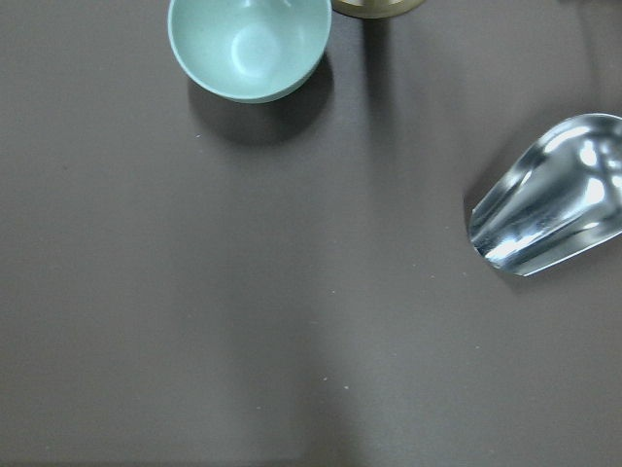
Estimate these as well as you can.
**Question:** 64 centimetres — is pixel (169,22) closer than that to the camera? Return JSON.
**Answer:** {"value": true}

**Question:** Find the distance between pixel (140,280) and the camera. I need it in centimeters. Return JSON.
**Answer:** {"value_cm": 41.6}

**Question:** Can you estimate how far pixel (600,405) is from pixel (169,22)? I need it in centimeters. Return JSON.
**Answer:** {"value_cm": 48.3}

**Question:** How much distance separates the camera from pixel (600,405)? I need it in centimeters. Return JSON.
**Answer:** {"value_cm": 37.9}

